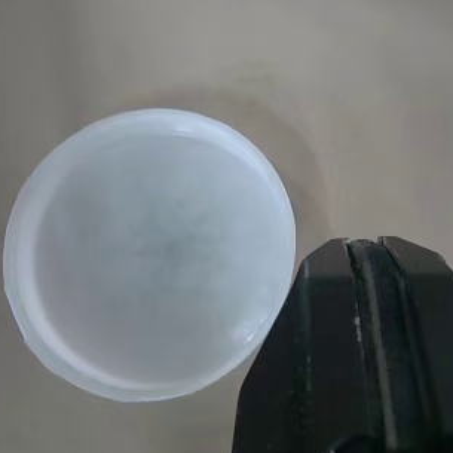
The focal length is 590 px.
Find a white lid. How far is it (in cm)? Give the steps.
Position in the image: (152, 233)
Edges: (149, 110), (149, 400)
Apparent size = 400 - 110 = 290 px
Real size ~ 6.9 cm
Distance from the camera = focal length * real size / apparent size = 590 * 6.9 / 290 = 14.0 cm
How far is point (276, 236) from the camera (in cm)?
14.3
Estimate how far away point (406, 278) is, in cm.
7.4
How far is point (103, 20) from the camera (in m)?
0.155
